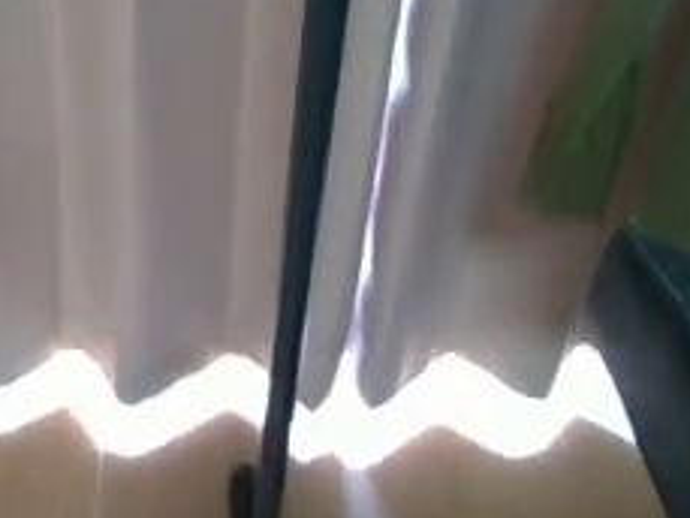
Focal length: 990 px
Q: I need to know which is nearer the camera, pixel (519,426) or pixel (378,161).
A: Pixel (378,161).
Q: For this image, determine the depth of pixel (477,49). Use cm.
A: 78.6 cm.
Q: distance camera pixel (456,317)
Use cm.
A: 100.8 cm.
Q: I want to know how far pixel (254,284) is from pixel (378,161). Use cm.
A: 20.1 cm.
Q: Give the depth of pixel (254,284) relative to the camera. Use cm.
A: 96.5 cm.
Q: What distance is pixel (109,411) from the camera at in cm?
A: 107.7 cm.
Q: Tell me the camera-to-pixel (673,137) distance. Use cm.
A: 85.8 cm.
